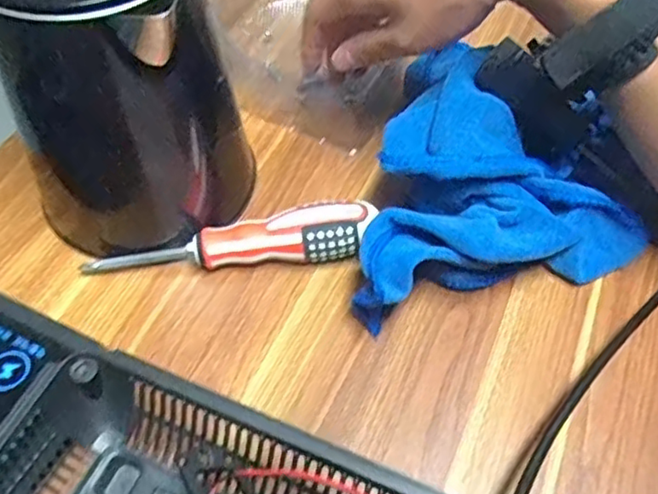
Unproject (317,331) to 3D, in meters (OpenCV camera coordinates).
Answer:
(-0.007, 0.051, 0.384)

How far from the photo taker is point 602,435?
1.138 ft

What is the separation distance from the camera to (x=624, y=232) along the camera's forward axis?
0.405 meters

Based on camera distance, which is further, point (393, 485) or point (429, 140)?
point (429, 140)

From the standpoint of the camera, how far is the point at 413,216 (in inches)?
14.24

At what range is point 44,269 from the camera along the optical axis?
1.351ft

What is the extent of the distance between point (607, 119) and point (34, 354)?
34.9 cm

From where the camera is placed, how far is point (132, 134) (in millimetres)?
387

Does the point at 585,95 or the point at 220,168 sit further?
the point at 220,168

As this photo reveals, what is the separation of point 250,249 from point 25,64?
0.536ft

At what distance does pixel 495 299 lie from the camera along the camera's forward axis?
39.7cm

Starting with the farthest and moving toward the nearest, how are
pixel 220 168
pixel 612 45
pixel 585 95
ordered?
1. pixel 220 168
2. pixel 585 95
3. pixel 612 45

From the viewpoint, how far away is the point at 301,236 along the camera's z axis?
39.1 centimetres

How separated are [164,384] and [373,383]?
11.9 cm

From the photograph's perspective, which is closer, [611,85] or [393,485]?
[393,485]

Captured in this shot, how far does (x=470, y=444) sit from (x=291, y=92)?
1.003 feet

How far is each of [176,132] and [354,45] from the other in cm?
12.4

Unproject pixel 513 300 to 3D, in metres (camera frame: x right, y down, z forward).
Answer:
(0.114, 0.033, 0.397)

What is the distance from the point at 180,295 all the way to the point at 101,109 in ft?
0.399

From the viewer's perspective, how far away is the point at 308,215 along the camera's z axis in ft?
1.293

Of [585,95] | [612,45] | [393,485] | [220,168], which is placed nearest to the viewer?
[393,485]

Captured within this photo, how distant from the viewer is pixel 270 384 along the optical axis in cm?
36.4

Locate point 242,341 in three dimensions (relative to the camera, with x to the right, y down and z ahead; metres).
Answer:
(-0.051, 0.056, 0.382)
